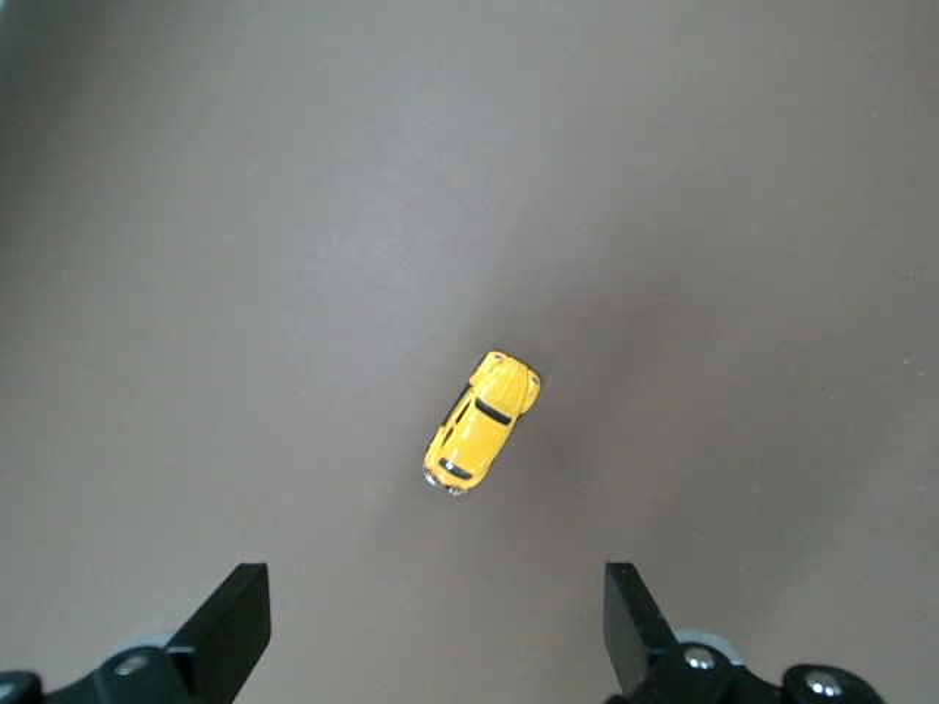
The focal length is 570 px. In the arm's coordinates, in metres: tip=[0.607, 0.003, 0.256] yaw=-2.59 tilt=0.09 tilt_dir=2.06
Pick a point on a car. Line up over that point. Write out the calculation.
Car: at (481, 421)
Going straight down, the gripper lands at: (462, 378)
Gap right in the image ≈ 0.014 m
Gap up in the image ≈ -0.024 m
Image right, in the arm's axes = (cos(yaw), sin(yaw)) = (cos(-2.59), sin(-2.59)) = (-0.852, -0.524)
Image up, in the arm's axes = (-sin(yaw), cos(yaw)) = (0.524, -0.852)
Move = gap right × image right + gap up × image up = 0.014 × (-0.852, -0.524) + (-0.024) × (0.524, -0.852) = (-0.025, 0.013) m
Target = tip + move = (0.607, 0.003) + (-0.025, 0.013) = (0.582, 0.016) m
Distance to move = √((-0.025)² + 0.013²) = 0.028 m
Lined up before moving (within 0.02 m)? 0.028 ≥ 0.02, so no
